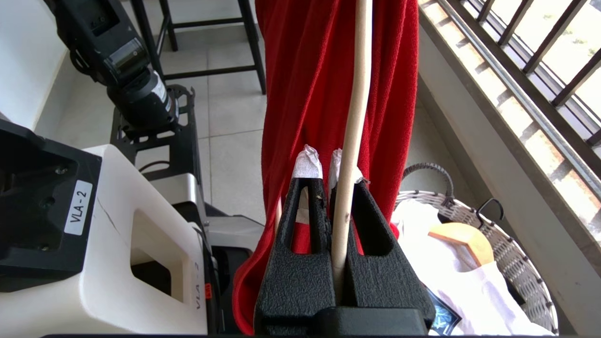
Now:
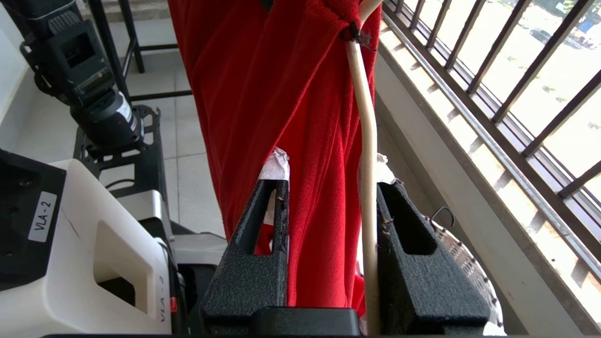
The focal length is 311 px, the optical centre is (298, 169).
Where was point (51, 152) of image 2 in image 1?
[90, 130]
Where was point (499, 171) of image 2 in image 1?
[557, 160]
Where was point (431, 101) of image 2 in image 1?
[480, 81]
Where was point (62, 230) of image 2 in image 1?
[98, 221]
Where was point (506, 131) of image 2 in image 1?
[569, 115]
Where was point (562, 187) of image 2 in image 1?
out of view
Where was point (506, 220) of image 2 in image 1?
[562, 215]
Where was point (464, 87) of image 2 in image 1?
[520, 66]
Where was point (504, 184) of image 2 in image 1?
[562, 175]
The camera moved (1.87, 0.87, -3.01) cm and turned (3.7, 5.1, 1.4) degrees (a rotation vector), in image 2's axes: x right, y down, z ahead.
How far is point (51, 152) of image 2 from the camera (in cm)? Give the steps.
Match in image 1: (90, 130)
Lens distortion: small
Corrected for the turn = (90, 130) rotated by (-3.7, -5.1, -1.4) degrees = (48, 154)
Disparity in x = 48 − 51 = -3 px, too small to triangulate
Depth by eye ≈ 122.1 cm
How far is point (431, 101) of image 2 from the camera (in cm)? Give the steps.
Match in image 1: (480, 81)
Lens distortion: small
Corrected for the turn = (480, 81) rotated by (-3.7, -5.1, -1.4) degrees = (440, 102)
Disparity in x = 440 − 431 = 9 px, too small to triangulate
Depth by eye ≈ 102.5 cm
